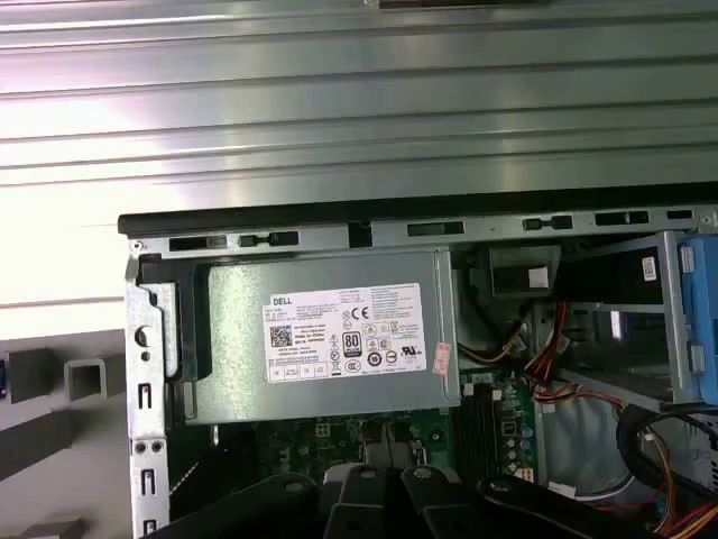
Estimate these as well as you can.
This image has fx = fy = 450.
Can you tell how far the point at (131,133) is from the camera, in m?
0.377 m.
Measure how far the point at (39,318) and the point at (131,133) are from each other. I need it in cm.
Estimated: 17.4 cm.
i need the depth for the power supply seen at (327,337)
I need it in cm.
21.5 cm from the camera.
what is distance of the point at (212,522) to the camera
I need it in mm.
It's about 90 mm away.
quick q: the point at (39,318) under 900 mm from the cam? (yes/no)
Yes
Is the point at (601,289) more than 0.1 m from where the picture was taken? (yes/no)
Yes
